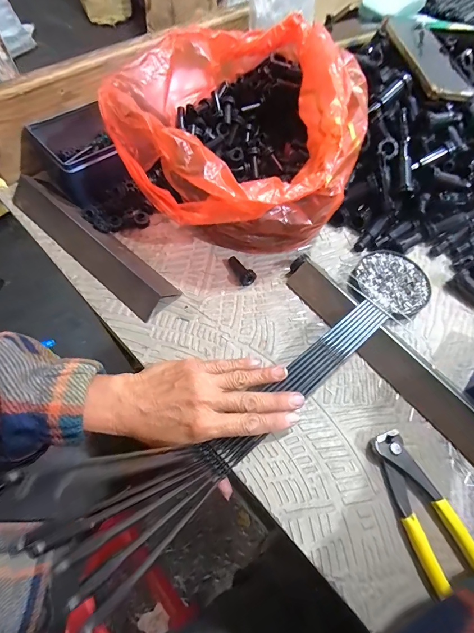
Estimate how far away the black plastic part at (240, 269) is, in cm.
36.5
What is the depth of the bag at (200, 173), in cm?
38.1
